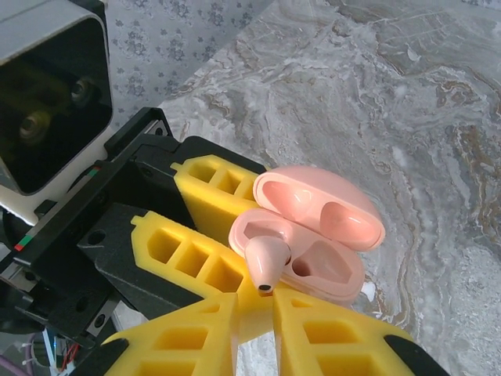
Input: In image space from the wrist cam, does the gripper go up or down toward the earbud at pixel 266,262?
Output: up
